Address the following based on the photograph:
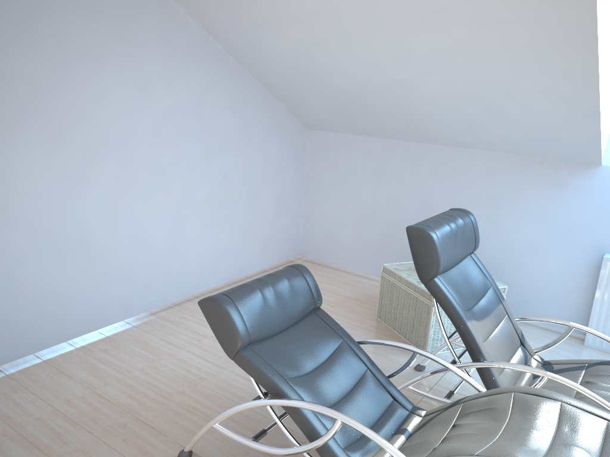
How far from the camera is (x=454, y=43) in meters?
3.32

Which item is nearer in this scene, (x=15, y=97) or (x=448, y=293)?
(x=448, y=293)

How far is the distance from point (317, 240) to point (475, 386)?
3.53 meters

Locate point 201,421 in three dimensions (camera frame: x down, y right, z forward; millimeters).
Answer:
(1144, -612, 3127)

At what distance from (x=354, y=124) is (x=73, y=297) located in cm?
298

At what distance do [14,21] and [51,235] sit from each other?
136cm

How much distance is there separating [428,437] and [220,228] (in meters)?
3.06

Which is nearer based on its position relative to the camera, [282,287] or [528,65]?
[282,287]

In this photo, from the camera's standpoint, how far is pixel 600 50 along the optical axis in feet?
9.75

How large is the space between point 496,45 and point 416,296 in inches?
75.8

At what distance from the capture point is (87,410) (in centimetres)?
315

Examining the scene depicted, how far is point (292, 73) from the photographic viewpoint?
455cm

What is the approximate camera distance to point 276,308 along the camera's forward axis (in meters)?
2.76

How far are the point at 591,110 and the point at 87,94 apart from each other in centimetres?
340

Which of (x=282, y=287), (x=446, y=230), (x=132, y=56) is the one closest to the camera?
(x=282, y=287)

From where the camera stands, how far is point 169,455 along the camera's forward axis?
283 cm

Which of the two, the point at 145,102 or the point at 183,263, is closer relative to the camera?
the point at 145,102

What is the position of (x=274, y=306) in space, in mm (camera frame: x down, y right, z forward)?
(404, -160, 2747)

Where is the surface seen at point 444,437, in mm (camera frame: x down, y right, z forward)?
(895, 597, 2259)

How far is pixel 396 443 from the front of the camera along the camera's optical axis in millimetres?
2523

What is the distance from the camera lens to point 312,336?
112 inches

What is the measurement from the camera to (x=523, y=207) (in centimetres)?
466

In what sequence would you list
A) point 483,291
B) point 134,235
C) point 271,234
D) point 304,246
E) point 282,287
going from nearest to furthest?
point 282,287, point 483,291, point 134,235, point 271,234, point 304,246
